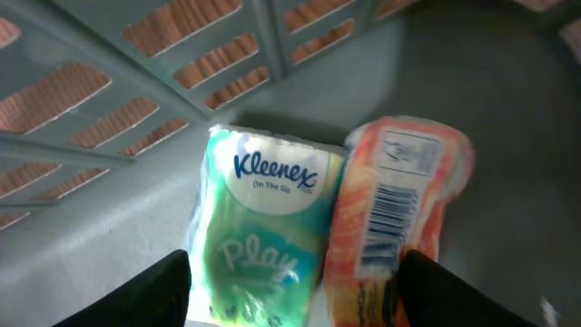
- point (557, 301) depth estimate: 13.2 cm
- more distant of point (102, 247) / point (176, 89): point (102, 247)
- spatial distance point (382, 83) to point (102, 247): 14.5 cm
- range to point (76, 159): 9.4 cm
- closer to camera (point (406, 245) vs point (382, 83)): point (406, 245)
